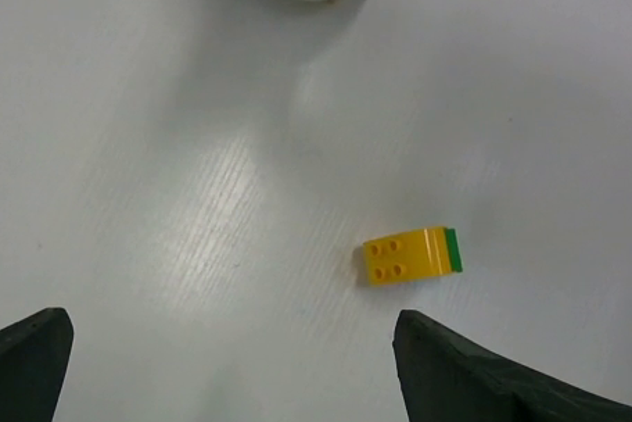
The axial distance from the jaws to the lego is 14.4 cm.
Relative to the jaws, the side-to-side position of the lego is 12.1 cm to the right.
